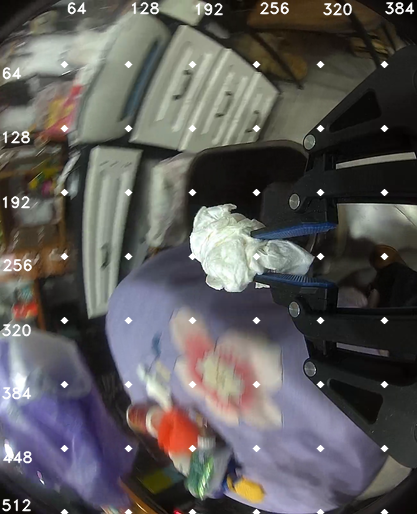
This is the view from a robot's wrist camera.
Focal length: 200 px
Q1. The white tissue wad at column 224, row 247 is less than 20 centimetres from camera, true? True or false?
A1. true

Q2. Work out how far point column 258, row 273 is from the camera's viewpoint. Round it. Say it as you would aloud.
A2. twelve centimetres

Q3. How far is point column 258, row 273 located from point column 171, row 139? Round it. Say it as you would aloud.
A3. sixty centimetres

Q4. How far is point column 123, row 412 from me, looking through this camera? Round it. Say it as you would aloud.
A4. one hundred thirty-three centimetres

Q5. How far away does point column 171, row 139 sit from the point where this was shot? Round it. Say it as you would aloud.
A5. fifty-five centimetres

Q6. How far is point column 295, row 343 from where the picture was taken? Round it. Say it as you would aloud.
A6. fourteen centimetres

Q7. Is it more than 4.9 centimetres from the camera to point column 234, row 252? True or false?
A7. true

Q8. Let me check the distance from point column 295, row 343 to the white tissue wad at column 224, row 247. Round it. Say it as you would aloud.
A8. ten centimetres

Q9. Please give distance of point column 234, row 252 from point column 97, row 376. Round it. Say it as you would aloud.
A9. two hundred five centimetres

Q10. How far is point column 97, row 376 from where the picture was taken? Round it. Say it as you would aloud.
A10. one hundred forty-three centimetres

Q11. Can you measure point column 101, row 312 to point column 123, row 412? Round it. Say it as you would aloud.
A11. one hundred thirty-four centimetres

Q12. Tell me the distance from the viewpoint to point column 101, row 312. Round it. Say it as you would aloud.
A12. eighty-seven centimetres

